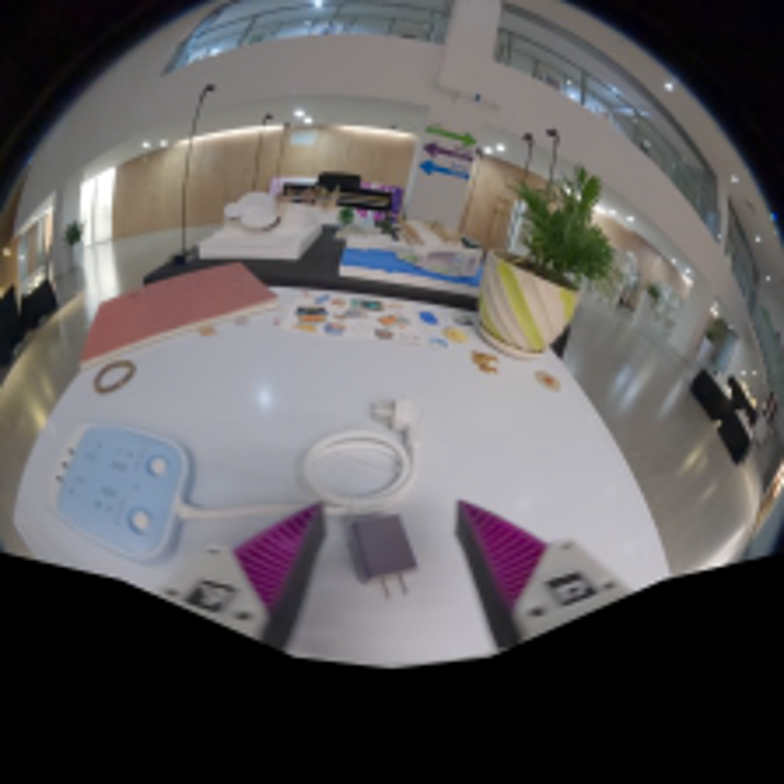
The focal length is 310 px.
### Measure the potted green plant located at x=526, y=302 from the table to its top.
about 350 millimetres

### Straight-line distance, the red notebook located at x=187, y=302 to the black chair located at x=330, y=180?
about 3585 millimetres

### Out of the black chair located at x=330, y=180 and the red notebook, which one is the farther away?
the black chair

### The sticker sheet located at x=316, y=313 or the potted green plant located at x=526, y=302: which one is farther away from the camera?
the sticker sheet

